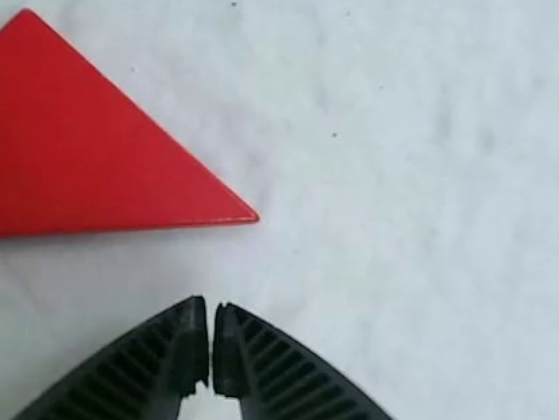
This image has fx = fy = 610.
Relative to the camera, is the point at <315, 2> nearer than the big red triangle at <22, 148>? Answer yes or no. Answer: No.
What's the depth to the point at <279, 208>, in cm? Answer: 14.3 centimetres.
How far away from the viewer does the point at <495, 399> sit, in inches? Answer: 6.0 inches.
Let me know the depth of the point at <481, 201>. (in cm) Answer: 15.6 centimetres.
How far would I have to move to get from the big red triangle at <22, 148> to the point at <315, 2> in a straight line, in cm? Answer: 7.8 centimetres.
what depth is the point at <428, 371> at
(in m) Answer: 0.148 metres.
